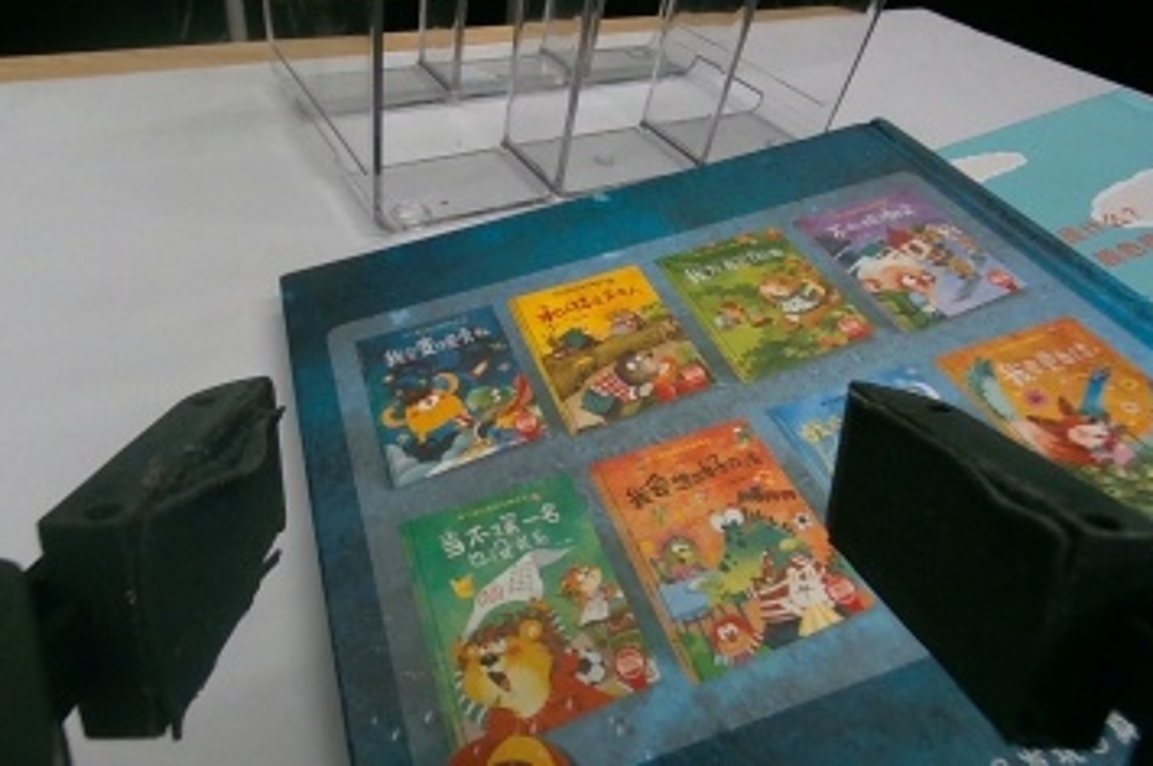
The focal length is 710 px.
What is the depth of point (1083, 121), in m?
0.25
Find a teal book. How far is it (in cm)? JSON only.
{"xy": [1076, 163], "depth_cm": 23.2}
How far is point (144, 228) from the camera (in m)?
0.26
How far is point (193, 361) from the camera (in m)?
0.21
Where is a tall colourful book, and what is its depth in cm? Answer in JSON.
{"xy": [751, 585], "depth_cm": 14.8}
